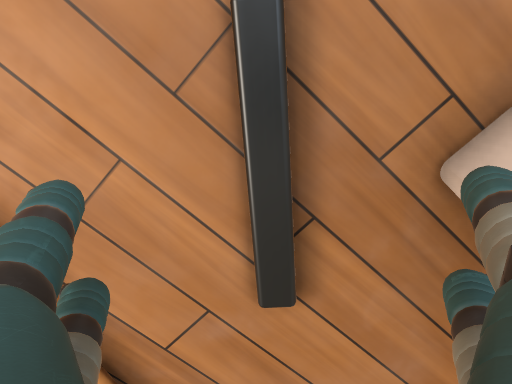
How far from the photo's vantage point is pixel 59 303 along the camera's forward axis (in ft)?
0.408

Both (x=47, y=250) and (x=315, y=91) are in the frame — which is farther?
(x=315, y=91)

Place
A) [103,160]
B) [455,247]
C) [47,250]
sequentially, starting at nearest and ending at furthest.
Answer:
[47,250] → [103,160] → [455,247]

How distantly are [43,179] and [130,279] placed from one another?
9.9 cm

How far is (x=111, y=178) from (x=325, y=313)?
19.8 centimetres

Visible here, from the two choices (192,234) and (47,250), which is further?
(192,234)

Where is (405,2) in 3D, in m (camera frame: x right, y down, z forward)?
(0.086, -0.109, 0.219)

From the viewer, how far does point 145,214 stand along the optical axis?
0.918 ft

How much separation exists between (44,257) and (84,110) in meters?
0.192

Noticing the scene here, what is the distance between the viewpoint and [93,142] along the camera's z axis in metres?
0.258

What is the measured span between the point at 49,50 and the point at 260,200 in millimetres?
161

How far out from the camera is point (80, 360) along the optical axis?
102 millimetres

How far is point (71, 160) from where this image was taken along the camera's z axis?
0.866 feet

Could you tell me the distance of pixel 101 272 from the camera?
302mm

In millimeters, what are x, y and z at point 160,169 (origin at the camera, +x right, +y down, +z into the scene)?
(-66, -16, 265)

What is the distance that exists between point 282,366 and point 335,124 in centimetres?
22.0

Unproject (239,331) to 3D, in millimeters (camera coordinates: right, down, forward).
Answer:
(-14, 118, 324)

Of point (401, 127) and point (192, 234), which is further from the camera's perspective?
point (192, 234)

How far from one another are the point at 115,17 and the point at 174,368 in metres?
0.288

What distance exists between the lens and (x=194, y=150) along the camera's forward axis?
0.849 feet

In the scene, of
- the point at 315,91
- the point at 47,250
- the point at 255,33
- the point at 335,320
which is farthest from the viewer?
the point at 335,320

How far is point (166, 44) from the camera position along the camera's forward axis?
0.232 metres

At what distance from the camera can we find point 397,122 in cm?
24.7
